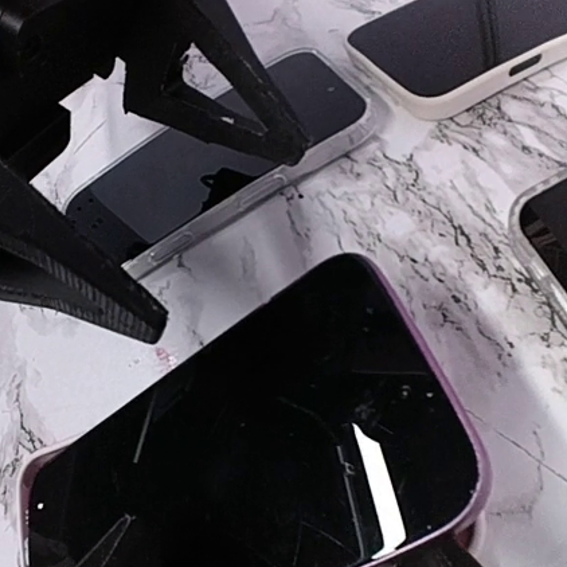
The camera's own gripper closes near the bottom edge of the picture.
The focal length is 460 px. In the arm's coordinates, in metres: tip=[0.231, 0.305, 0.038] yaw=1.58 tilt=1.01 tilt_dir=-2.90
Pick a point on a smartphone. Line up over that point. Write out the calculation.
Smartphone: at (302, 452)
Where the gripper would land: (275, 541)
Error right in the image ≈ 0.008 m
Error up in the image ≈ 0.019 m
Image right, in the arm's axes = (cos(yaw), sin(yaw)) = (cos(1.58), sin(1.58)) = (-0.009, 1.000)
Image up, in the arm's axes = (-sin(yaw), cos(yaw)) = (-1.000, -0.009)
Move = error right * image right + error up * image up = 0.008 * (-0.009, 1.000) + 0.019 * (-1.000, -0.009) = (-0.019, 0.008) m
Goal = tip + move = (0.231, 0.305) + (-0.019, 0.008) = (0.212, 0.313) m
Distance to move = sqrt((-0.019)^2 + 0.008^2) = 0.021 m
Lined up already (within 0.02 m)? 0.021 >= 0.02, so no
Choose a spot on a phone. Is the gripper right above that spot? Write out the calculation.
Phone: at (458, 45)
Where the gripper would land: (275, 541)
Error right in the image ≈ 0.083 m
Error up in the image ≈ 0.175 m
Image right, in the arm's axes = (cos(yaw), sin(yaw)) = (cos(1.58), sin(1.58)) = (-0.009, 1.000)
Image up, in the arm's axes = (-sin(yaw), cos(yaw)) = (-1.000, -0.009)
Move = error right * image right + error up * image up = 0.083 * (-0.009, 1.000) + 0.175 * (-1.000, -0.009) = (-0.176, 0.081) m
Goal = tip + move = (0.231, 0.305) + (-0.176, 0.081) = (0.055, 0.386) m
Distance to move = sqrt((-0.176)^2 + 0.081^2) = 0.194 m
Lined up (within 0.02 m)? 0.194 >= 0.02, so no
